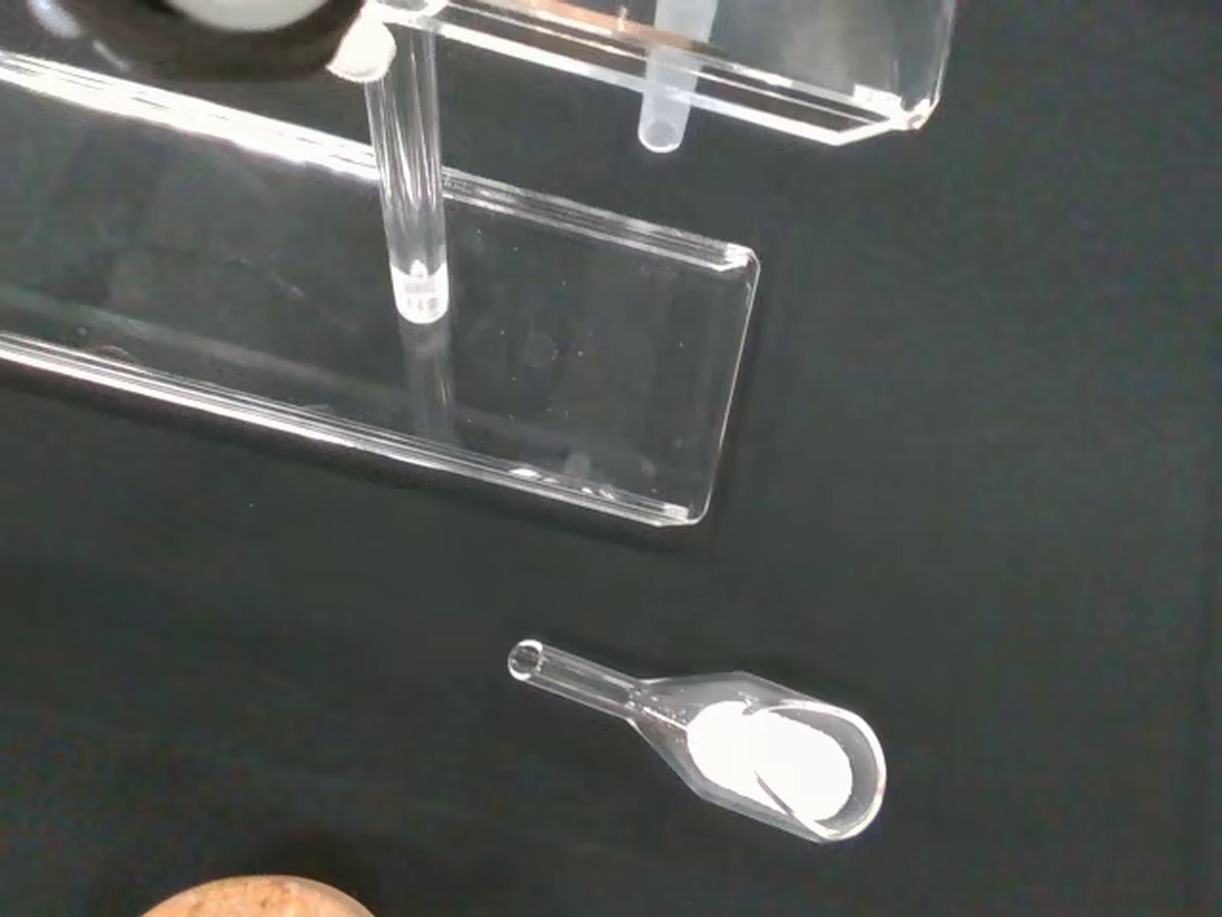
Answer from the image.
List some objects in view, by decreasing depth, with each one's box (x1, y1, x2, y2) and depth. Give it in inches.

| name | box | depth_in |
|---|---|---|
| clear acrylic rack | [0, 0, 953, 525] | 14.0 |
| white powder | [687, 701, 853, 821] | 12.6 |
| glass scoop | [508, 640, 886, 842] | 12.5 |

